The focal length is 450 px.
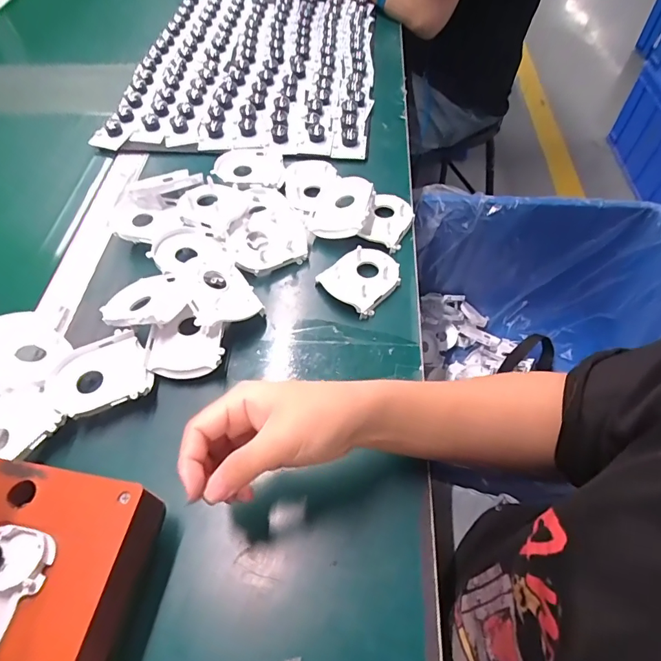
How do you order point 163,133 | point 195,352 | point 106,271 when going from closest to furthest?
point 195,352 → point 106,271 → point 163,133

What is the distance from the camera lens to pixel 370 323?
0.442 metres

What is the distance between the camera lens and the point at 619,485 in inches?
8.93

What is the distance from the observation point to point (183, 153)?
0.588 metres

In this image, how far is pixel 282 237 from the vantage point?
0.478 metres

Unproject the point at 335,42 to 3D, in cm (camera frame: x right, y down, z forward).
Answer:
(0.9, -47.3, 73.5)

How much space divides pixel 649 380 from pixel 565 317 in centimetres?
67.1

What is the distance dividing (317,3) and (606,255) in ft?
2.238

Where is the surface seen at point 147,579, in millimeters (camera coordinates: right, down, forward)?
(-133, 181, 325)

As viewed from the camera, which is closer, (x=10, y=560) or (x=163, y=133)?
(x=10, y=560)

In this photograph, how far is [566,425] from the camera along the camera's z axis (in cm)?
33.3

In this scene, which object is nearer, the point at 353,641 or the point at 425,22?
the point at 353,641

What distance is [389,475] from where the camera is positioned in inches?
14.57

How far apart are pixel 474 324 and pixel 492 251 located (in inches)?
6.08

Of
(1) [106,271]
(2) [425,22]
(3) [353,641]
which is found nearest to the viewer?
(3) [353,641]

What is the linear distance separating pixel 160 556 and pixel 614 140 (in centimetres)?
179.7

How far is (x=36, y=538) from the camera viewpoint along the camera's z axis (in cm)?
26.8

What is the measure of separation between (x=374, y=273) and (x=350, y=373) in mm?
118

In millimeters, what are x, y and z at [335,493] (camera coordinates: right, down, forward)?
(4, 133, 367)

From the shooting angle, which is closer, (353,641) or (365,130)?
(353,641)

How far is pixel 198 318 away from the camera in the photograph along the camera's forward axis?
1.331ft

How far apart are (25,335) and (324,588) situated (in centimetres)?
34.0

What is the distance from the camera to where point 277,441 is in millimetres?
262
